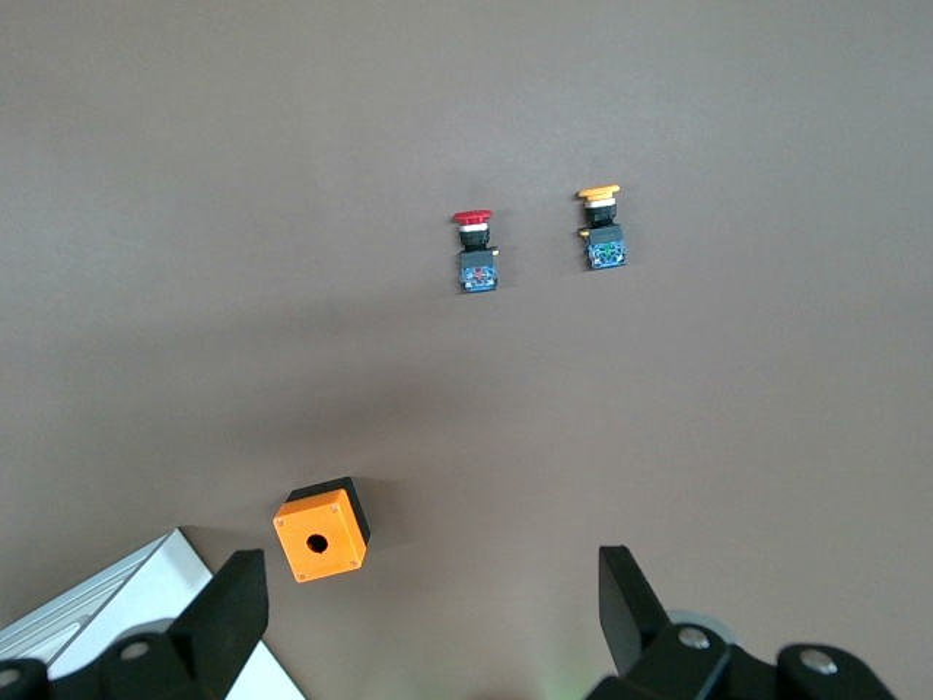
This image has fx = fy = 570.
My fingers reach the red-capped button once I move three centimetres to the right, fifteen centimetres up and thirty-nine centimetres forward.
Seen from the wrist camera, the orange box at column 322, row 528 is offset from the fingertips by fourteen centimetres to the left.
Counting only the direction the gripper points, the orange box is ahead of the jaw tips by thirty-nine centimetres.
